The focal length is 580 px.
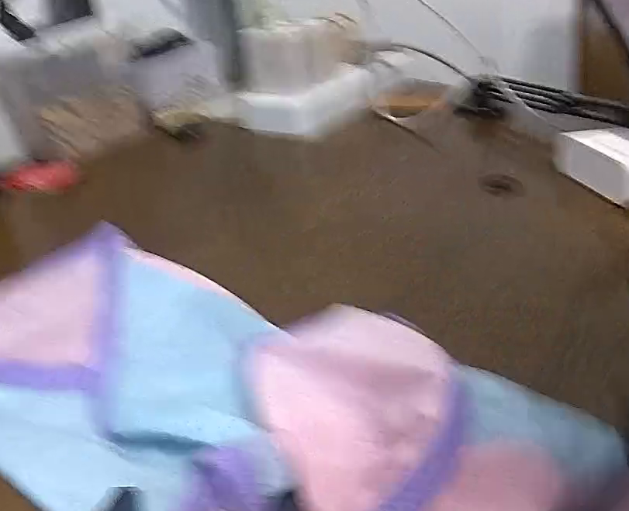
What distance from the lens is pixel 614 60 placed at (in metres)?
0.944

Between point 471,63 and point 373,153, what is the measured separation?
0.583 meters

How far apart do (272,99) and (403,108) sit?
140 millimetres

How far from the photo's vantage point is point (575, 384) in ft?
0.762

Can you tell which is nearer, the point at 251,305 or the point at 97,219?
the point at 251,305

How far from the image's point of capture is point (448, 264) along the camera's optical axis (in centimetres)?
32.8

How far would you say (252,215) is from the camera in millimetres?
415

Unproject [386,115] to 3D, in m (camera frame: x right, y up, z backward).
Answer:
(0.076, 0.142, -0.576)

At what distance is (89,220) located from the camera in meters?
0.452

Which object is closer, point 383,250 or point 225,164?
point 383,250

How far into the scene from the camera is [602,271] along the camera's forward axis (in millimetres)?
307

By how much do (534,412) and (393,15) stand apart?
744mm

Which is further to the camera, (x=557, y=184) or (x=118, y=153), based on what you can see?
(x=118, y=153)

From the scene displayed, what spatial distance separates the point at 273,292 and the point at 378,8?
62.6 centimetres

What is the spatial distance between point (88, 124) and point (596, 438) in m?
0.461

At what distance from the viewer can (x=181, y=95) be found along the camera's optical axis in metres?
0.572

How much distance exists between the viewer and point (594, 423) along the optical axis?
206mm

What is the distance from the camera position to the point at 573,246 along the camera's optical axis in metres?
0.334

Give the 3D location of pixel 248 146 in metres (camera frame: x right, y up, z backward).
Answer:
(-0.061, 0.107, -0.556)

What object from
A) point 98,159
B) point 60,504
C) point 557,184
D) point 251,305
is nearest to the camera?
point 60,504

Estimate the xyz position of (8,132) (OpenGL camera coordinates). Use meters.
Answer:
(-0.296, 0.134, -0.515)

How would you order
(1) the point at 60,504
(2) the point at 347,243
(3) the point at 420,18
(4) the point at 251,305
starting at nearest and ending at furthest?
(1) the point at 60,504 → (4) the point at 251,305 → (2) the point at 347,243 → (3) the point at 420,18

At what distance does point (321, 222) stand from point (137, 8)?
1.198 ft
